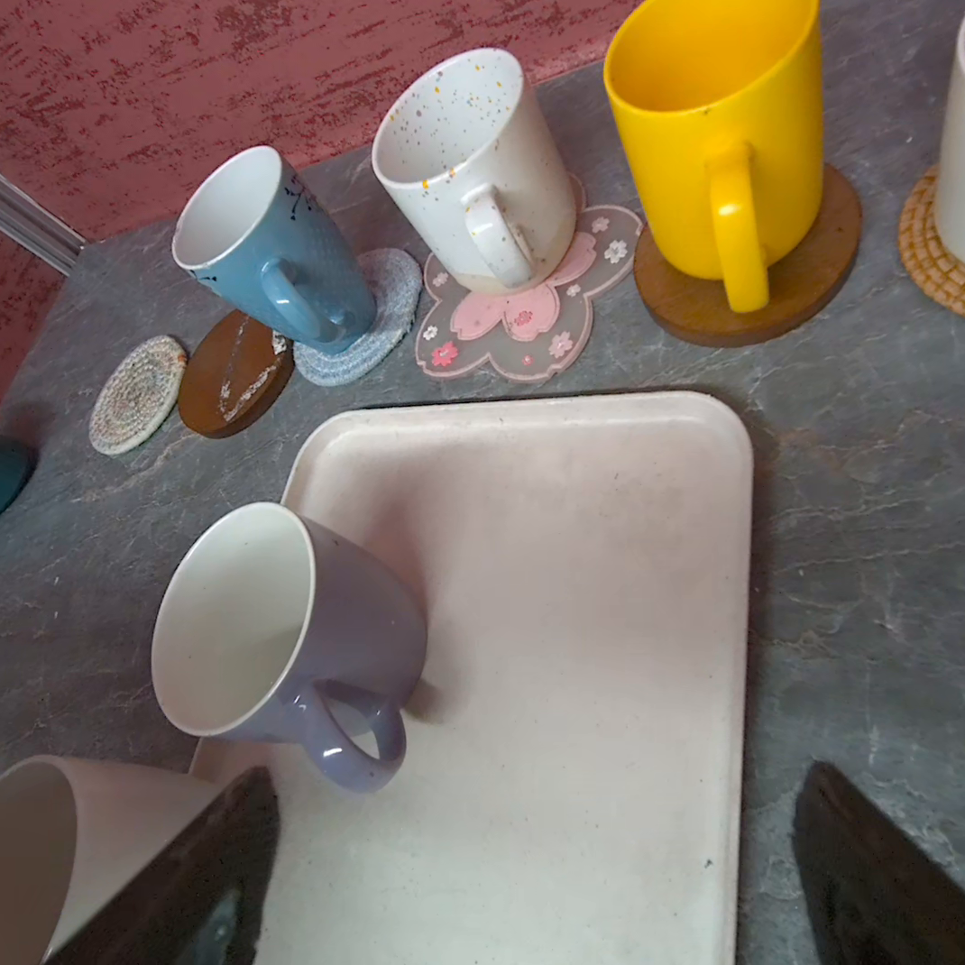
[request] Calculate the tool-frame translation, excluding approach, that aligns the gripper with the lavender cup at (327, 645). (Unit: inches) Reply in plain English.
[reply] To line the gripper up with the lavender cup at (327, 645) in its own frame, it should move 3.1 in to the left and 2.9 in down.
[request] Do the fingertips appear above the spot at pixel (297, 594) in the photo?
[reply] No.
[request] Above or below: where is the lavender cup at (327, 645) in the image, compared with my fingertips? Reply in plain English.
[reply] The lavender cup at (327, 645) appears above the fingertips in the image.
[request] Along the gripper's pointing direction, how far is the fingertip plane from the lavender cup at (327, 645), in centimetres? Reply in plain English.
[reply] Counting only the direction the gripper points, the lavender cup at (327, 645) is ahead of the jaw tips by 11.7 cm.
